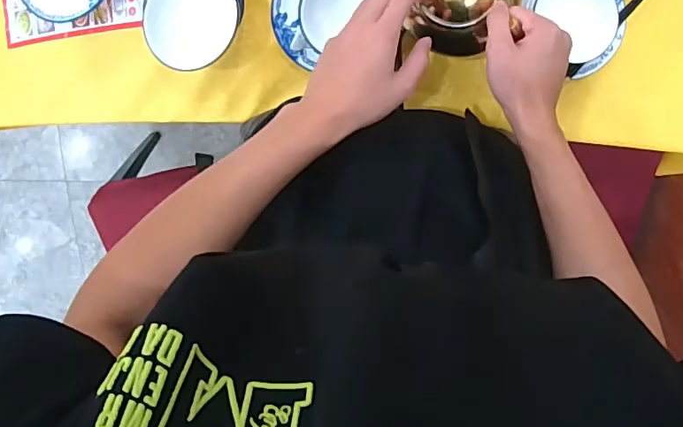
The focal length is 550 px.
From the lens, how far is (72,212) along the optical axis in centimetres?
163.7

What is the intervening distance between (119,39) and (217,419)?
581mm

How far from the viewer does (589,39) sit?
0.60 meters

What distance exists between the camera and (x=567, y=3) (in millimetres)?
577

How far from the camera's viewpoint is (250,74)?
2.184 ft

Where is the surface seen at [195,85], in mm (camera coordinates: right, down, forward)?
(-193, -164, 678)

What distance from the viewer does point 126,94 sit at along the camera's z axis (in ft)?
2.26

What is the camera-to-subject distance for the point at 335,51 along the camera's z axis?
1.571 feet

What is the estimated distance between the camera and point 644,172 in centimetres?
102.3

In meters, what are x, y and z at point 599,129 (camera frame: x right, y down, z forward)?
(0.354, -0.120, 0.689)

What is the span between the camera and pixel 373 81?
1.490 feet

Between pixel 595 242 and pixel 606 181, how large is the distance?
0.56 meters

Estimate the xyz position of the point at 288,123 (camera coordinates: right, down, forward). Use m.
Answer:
(-0.045, -0.073, 0.441)

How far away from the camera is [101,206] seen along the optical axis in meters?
1.13

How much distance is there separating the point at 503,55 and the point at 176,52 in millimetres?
339
